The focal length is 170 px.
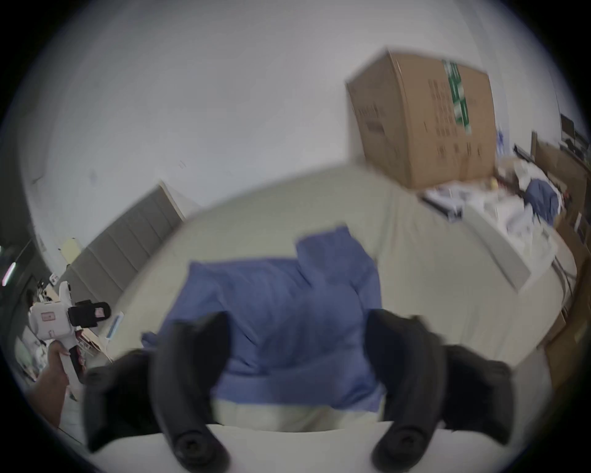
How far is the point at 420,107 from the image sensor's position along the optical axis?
36.3 centimetres

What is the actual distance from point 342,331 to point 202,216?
3.937ft

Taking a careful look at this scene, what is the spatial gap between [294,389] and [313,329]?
112mm

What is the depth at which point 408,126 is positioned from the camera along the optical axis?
41.5cm

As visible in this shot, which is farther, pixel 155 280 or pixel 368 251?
pixel 155 280

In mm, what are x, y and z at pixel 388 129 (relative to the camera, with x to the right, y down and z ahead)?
(373, -428, 551)

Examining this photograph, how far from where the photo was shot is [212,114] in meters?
0.882

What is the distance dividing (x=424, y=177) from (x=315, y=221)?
0.445 metres

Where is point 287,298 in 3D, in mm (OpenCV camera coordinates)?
(-16, 134, 363)

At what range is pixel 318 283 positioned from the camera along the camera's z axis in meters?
0.366

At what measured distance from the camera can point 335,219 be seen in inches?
21.91

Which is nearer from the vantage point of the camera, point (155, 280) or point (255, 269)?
point (255, 269)

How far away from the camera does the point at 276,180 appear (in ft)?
3.826

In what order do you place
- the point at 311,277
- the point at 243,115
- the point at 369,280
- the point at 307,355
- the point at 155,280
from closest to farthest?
the point at 307,355 → the point at 369,280 → the point at 311,277 → the point at 155,280 → the point at 243,115

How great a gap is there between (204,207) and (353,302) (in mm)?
1349

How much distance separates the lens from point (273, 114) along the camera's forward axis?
905 millimetres

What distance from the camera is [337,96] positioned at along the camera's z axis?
82.3cm

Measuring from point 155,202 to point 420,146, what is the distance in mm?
1601

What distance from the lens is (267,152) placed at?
3.456 feet

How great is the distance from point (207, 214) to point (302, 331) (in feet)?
3.551

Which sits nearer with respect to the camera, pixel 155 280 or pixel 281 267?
pixel 281 267

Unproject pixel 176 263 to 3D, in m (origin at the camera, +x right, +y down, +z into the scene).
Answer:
(-0.548, 0.123, 0.687)

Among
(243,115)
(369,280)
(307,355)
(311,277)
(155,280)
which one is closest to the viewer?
(307,355)
